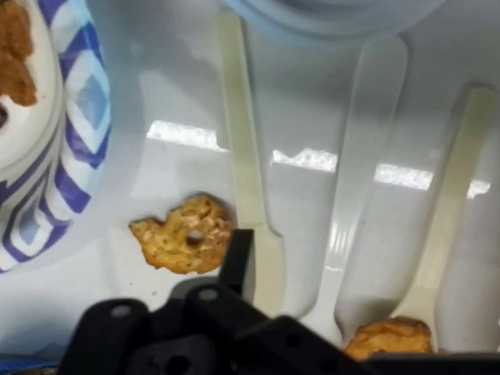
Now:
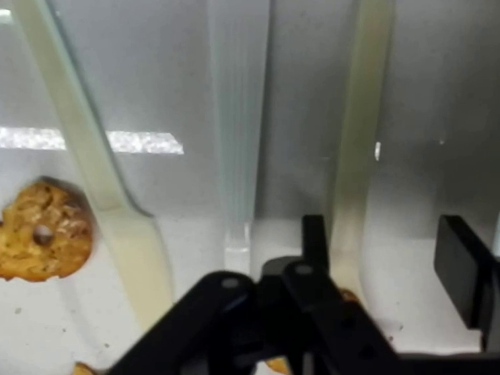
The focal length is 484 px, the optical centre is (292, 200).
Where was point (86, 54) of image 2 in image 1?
[265, 105]
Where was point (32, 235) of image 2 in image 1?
[186, 237]
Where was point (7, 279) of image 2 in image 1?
[156, 268]
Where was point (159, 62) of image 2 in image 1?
[319, 119]
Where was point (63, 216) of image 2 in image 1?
[215, 226]
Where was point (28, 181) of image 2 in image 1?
[193, 195]
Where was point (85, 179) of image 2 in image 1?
[238, 201]
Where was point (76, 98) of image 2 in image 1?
[248, 137]
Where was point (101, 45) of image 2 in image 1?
[278, 101]
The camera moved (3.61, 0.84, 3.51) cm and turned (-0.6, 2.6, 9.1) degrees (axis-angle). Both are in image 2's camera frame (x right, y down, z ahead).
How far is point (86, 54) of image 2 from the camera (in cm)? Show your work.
Same point in image 1: (265, 105)
Lens distortion: small
Without the rotation = (265, 105) rotated by (0.6, -2.6, -9.1) degrees = (228, 107)
Parallax in x = 228 - 86 = 142 px
Pixels from centre = 228 - 292 = -64 px
Depth = (focal length * move right - pixels from centre * move ahead) / parallax = (484 * 3.61 - (-64) * 3.51) / 142 = (1747.24 - (-224.64)) / 142 = 1971.88 / 142 = 13.9 cm
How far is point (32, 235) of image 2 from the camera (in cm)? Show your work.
Same point in image 1: (186, 237)
Lens distortion: small
Without the rotation = (186, 237) rotated by (0.6, -2.6, -9.1) degrees = (170, 251)
Parallax in x = 170 - 32 = 138 px
Pixels from centre = 170 - 292 = -122 px
Depth = (focal length * move right - pixels from centre * move ahead) / parallax = (484 * 3.61 - (-122) * 3.51) / 138 = (1747.24 - (-428.22)) / 138 = 2175.46 / 138 = 15.8 cm
